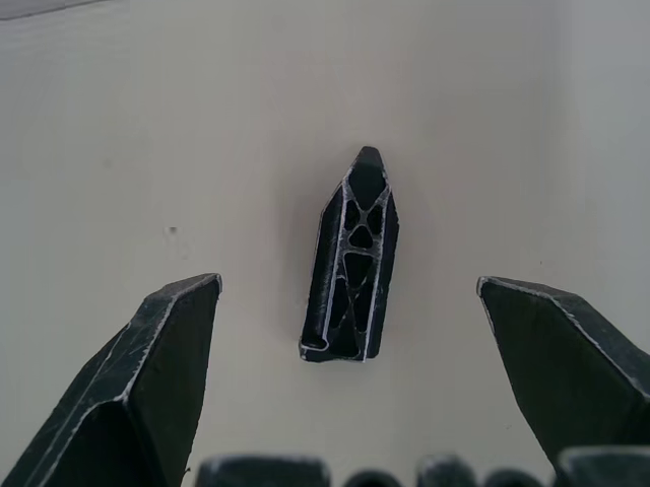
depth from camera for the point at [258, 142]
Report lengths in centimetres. Looks like 14.5 cm.
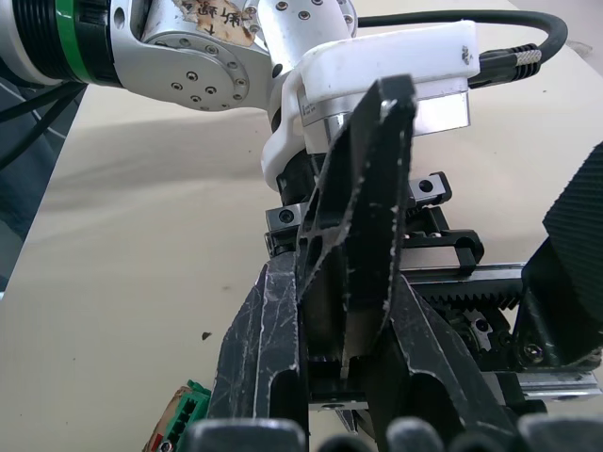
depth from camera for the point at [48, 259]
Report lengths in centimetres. Looks like 20.1 cm.
